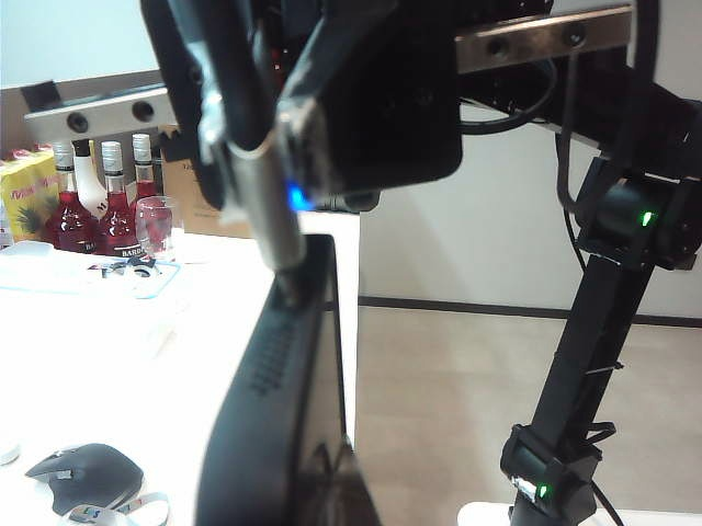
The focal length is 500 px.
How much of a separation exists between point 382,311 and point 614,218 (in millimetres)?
2131

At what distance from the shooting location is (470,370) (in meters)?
2.094

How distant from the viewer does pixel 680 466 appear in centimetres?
167.5

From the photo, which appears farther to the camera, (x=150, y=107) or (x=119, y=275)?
(x=119, y=275)

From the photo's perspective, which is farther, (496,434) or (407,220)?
(407,220)

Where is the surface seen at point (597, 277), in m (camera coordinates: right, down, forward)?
(0.197, 0.011, 0.415)

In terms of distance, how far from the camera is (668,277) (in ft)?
8.105

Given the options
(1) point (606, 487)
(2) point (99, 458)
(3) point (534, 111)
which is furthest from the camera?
(1) point (606, 487)

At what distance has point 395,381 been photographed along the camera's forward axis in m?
1.981

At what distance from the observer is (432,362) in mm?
2133

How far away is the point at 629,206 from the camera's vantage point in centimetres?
38.5

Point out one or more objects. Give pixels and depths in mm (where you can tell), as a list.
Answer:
- desk [121, 363]: 762 mm
- black phone [286, 416]
- charging port [294, 290]
- charger plug [275, 226]: 71 mm

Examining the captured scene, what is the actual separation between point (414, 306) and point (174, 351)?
6.068 feet

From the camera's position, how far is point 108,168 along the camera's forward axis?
874mm

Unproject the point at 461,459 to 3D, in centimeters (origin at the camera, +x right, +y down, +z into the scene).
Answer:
(32.9, 63.9, 163.1)

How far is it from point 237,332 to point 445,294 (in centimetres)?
178.6

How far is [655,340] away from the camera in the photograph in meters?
2.451

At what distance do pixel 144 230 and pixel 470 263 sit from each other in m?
1.809
